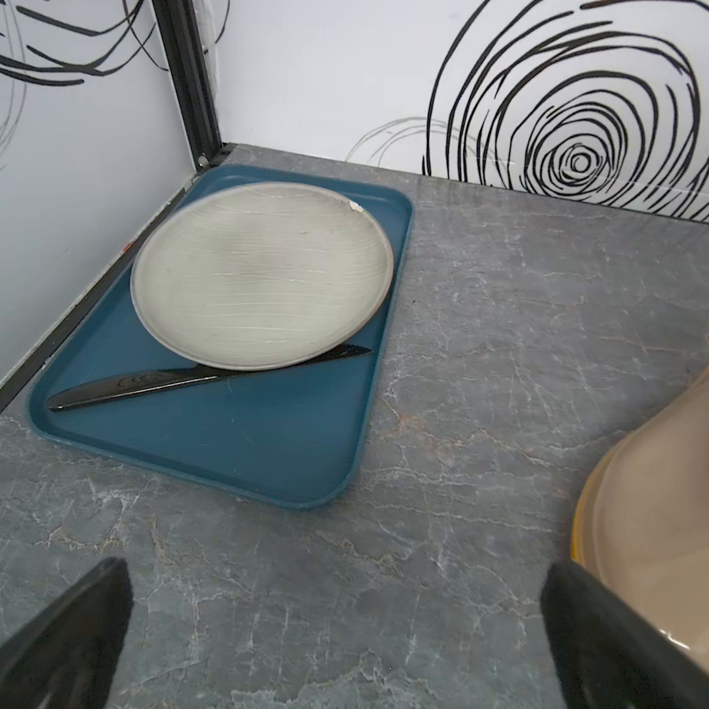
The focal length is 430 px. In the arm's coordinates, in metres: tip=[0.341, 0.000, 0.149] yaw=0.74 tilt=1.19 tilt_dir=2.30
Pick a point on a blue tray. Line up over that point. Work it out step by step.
Blue tray: at (260, 448)
Going straight down, the gripper lands at: (330, 659)
Offset right in the picture ≈ -0.045 m
Offset up in the picture ≈ 0.101 m
Picture right, in the arm's axes = (cos(yaw), sin(yaw)) = (cos(0.74), sin(0.74)) = (0.738, 0.674)
Picture up, in the arm's axes = (-sin(yaw), cos(yaw)) = (-0.674, 0.738)
Move = offset right × picture right + offset up × picture up = -0.045 × (0.738, 0.674) + 0.101 × (-0.674, 0.738) = (-0.101, 0.044) m
New position = tip + move = (0.341, 0.000) + (-0.101, 0.044) = (0.240, 0.044) m
Distance to move = √((-0.101)² + 0.044²) = 0.110 m
Lined up already (within 0.02 m)? 0.110 ≥ 0.02, so no
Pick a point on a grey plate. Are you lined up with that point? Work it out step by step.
Grey plate: at (260, 275)
Going straight down, the gripper lands at: (330, 659)
Offset right in the picture ≈ -0.060 m
Offset up in the picture ≈ 0.238 m
Picture right, in the arm's axes = (cos(yaw), sin(yaw)) = (cos(0.74), sin(0.74)) = (0.738, 0.674)
Picture up, in the arm's axes = (-sin(yaw), cos(yaw)) = (-0.674, 0.738)
Move = offset right × picture right + offset up × picture up = -0.060 × (0.738, 0.674) + 0.238 × (-0.674, 0.738) = (-0.205, 0.135) m
New position = tip + move = (0.341, 0.000) + (-0.205, 0.135) = (0.136, 0.135) m
Distance to move = √((-0.205)² + 0.135²) = 0.245 m
Lined up (within 0.02 m)? 0.245 ≥ 0.02, so no
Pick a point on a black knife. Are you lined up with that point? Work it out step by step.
Black knife: at (160, 386)
Going straight down, the gripper lands at: (330, 659)
Offset right in the picture ≈ -0.117 m
Offset up in the picture ≈ 0.141 m
Picture right, in the arm's axes = (cos(yaw), sin(yaw)) = (cos(0.74), sin(0.74)) = (0.738, 0.674)
Picture up, in the arm's axes = (-sin(yaw), cos(yaw)) = (-0.674, 0.738)
Move = offset right × picture right + offset up × picture up = -0.117 × (0.738, 0.674) + 0.141 × (-0.674, 0.738) = (-0.181, 0.025) m
New position = tip + move = (0.341, 0.000) + (-0.181, 0.025) = (0.160, 0.025) m
Distance to move = √((-0.181)² + 0.025²) = 0.183 m
Lined up (within 0.02 m)? 0.183 ≥ 0.02, so no
